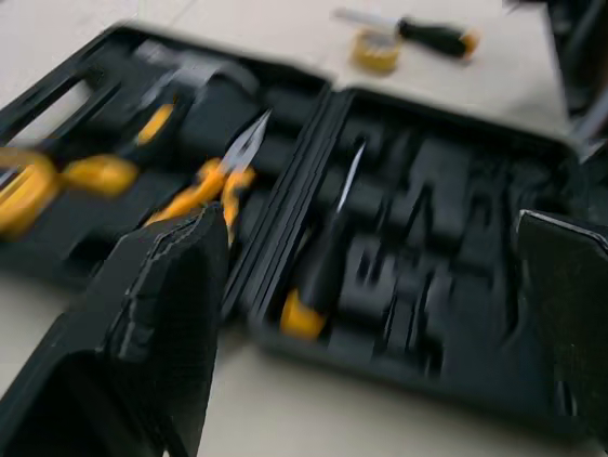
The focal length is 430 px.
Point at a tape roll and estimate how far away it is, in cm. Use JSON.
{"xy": [375, 49], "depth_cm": 42.4}
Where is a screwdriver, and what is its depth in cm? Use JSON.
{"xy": [318, 281], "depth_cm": 23.5}
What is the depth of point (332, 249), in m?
0.253
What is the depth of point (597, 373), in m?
0.069
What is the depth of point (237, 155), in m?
0.289
